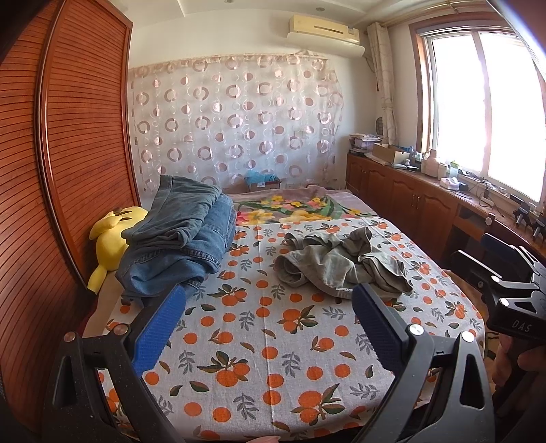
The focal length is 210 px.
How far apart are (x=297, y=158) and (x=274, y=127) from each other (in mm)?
413

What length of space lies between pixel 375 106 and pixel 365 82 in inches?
12.81

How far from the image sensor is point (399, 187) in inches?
59.36

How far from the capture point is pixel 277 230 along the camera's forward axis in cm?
53.2

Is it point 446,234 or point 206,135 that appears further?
point 206,135

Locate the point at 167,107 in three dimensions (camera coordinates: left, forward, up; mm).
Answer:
(990, 1639, 1198)

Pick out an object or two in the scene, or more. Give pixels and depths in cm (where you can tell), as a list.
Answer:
- yellow plush toy [113,235]: 62.1 cm
- wooden wardrobe [68,136]

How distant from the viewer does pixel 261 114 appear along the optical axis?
6.149 feet

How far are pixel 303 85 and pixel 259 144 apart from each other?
816 millimetres

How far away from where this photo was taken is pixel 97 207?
719 mm

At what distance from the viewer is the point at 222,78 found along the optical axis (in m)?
1.63

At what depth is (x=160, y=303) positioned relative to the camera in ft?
0.28

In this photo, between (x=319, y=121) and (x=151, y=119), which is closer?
(x=151, y=119)

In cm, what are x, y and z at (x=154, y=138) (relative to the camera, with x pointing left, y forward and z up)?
(113.3, 174.7, 90.9)

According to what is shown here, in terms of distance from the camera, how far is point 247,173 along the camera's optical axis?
2124 millimetres

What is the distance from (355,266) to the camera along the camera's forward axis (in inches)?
14.33

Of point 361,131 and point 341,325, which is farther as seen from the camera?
point 361,131

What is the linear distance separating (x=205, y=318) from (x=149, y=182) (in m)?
2.09
